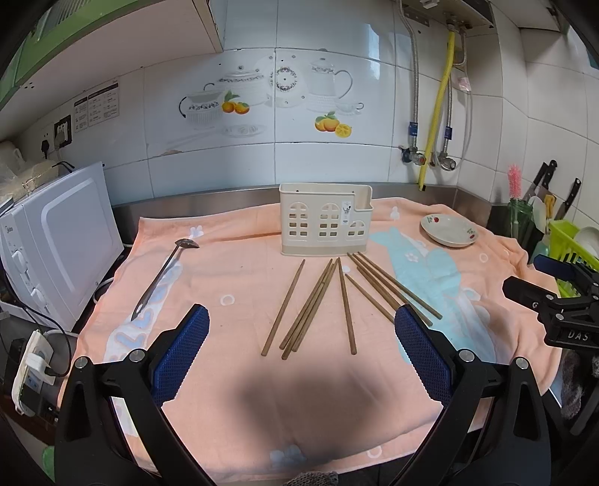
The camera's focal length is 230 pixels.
Quick one: depth of point 127,314? -> 308 mm
Which is the closer of the two, point 380,381 or point 298,210? -> point 380,381
How far from the camera would you say point 321,45 is? -> 413 mm
ok so point 372,267 and point 194,365, which one is further away from the camera in this shot -> point 372,267
From where this photo was taken, how far away is point 341,286? -> 404 mm
Estimate the real-world distance between point 321,45 and point 372,267. -> 547 mm
Find the distance between point 298,210 and point 380,381. -> 333 mm
